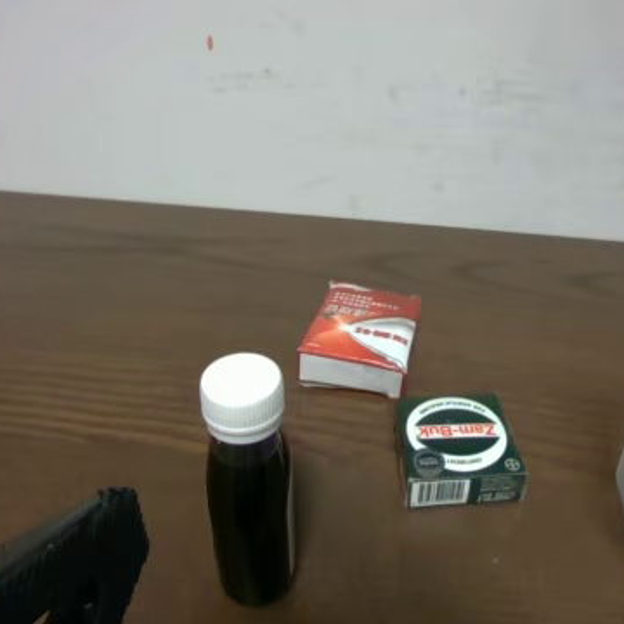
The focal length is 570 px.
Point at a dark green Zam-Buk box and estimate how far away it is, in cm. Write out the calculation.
Location: (460, 456)
Edges: (400, 453), (516, 445)
Apparent span = √((516 - 400)² + (453 - 445)²) = 116 px
True span ≈ 6.3 cm
Depth = focal length · true span / apparent span = 570 · 6.3 / 116 = 31.0 cm
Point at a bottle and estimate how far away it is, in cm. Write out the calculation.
Location: (248, 475)
Edges: (207, 482), (290, 477)
Apparent span = √((290 - 207)² + (482 - 477)²) = 83 px
True span ≈ 3.1 cm
Depth = focal length · true span / apparent span = 570 · 3.1 / 83 = 21.3 cm
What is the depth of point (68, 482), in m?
0.294
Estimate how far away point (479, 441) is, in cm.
30.6
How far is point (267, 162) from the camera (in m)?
0.591
